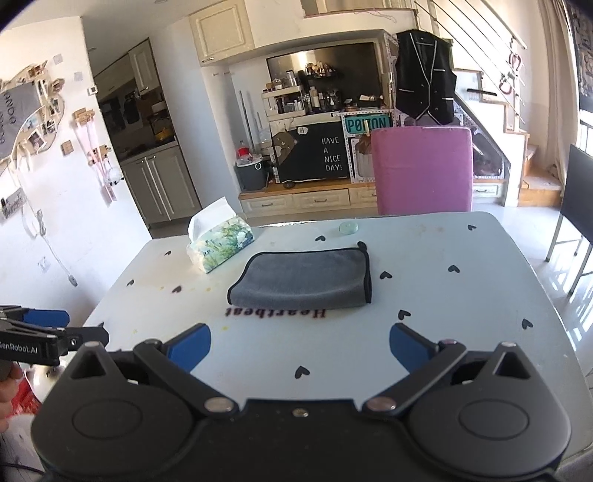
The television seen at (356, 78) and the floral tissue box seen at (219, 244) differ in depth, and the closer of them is the floral tissue box.
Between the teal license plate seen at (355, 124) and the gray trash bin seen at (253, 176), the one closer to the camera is the teal license plate.
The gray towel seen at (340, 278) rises four centimetres from the table.
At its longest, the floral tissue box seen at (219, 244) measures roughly eighteen centimetres.
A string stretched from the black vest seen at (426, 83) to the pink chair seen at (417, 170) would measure sixty-six centimetres.
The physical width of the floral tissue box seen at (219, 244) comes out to nine centimetres.
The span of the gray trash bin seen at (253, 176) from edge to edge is twenty-seven centimetres.
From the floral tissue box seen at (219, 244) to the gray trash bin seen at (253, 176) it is one hundred eighty-two centimetres.
